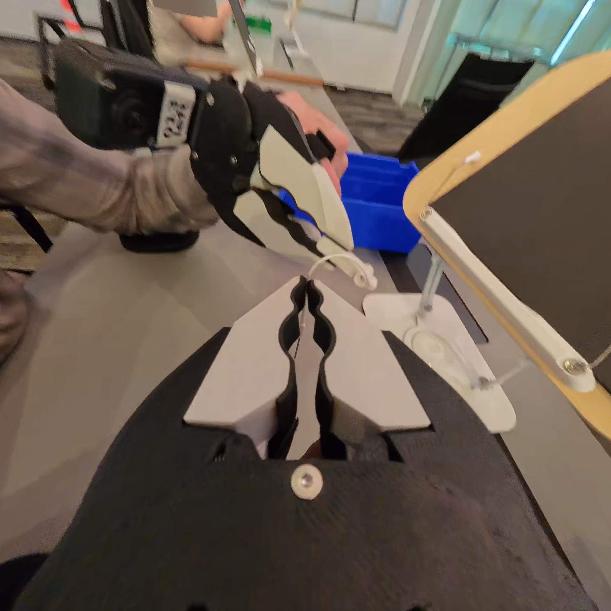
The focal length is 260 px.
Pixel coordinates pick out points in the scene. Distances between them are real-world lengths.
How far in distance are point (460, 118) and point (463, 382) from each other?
3.990 feet

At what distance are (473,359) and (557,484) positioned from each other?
0.526 feet

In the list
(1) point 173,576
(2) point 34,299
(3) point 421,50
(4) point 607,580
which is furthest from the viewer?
(3) point 421,50

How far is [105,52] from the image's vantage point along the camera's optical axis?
12.6cm

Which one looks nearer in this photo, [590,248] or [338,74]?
[590,248]

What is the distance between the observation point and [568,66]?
0.272 metres

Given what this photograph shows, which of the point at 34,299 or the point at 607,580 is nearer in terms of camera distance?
the point at 607,580

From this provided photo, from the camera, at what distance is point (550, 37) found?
4.053 meters

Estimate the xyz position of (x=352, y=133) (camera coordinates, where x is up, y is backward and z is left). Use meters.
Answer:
(2.085, -3.113, -0.570)

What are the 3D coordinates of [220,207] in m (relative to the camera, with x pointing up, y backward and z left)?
(0.079, -0.207, 0.069)

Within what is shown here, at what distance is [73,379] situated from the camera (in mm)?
294

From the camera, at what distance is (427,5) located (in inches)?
140.15

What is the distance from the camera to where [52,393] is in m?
0.282

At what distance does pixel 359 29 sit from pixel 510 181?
537.9 cm

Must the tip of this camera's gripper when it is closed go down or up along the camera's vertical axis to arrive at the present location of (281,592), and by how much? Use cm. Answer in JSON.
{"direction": "down", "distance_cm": 5.7}

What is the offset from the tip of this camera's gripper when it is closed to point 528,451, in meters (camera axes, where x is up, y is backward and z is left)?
(-0.196, -0.165, -0.276)

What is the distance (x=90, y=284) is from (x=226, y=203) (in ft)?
1.026

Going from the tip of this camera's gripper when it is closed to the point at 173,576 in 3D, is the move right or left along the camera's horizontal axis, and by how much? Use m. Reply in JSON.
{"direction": "left", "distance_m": 0.020}

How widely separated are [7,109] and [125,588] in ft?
1.369

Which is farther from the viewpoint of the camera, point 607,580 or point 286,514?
point 607,580

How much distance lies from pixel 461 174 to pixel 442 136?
1117 millimetres

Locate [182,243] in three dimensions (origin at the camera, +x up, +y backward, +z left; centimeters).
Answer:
(10.6, -43.7, 20.9)

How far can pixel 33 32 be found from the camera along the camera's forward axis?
3.309m

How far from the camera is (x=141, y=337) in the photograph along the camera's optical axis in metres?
0.338

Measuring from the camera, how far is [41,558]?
0.204 metres

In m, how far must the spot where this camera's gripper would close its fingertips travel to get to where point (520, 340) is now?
0.201

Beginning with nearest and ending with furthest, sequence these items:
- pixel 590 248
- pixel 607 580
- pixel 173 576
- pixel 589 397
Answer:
pixel 173 576, pixel 589 397, pixel 590 248, pixel 607 580
